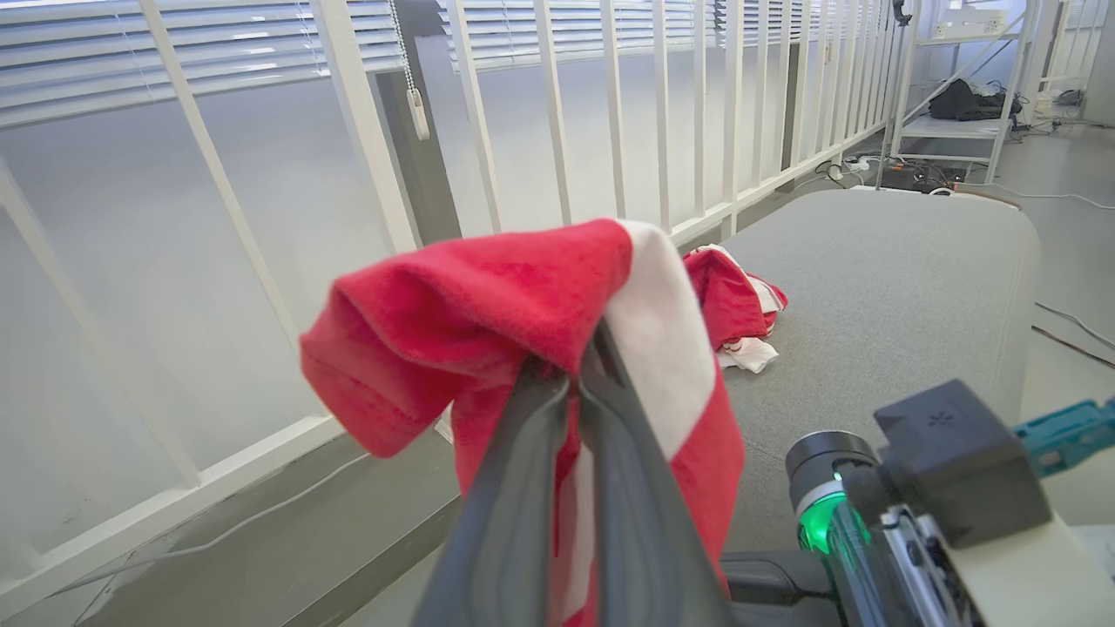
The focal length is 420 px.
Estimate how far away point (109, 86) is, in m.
0.474
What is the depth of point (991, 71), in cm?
234.6
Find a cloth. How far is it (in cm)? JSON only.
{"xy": [741, 301], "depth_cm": 50.1}
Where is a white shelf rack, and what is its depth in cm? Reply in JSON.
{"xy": [915, 127], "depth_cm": 222.2}
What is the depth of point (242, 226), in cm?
56.1
